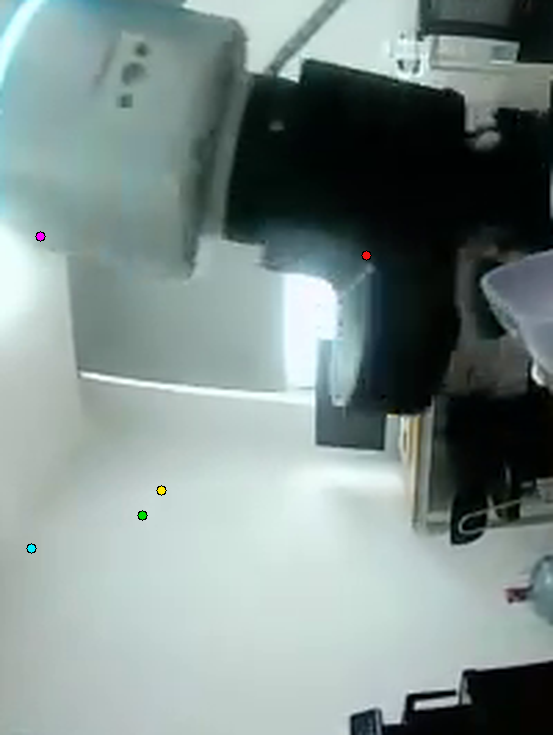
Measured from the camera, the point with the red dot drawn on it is 18 cm away.
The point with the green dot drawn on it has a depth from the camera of 261 cm.
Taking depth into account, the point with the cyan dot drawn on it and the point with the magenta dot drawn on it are 258 cm apart.
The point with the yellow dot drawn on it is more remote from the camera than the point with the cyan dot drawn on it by 39 cm.
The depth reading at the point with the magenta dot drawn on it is 18 cm.
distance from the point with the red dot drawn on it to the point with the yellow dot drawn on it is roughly 273 cm
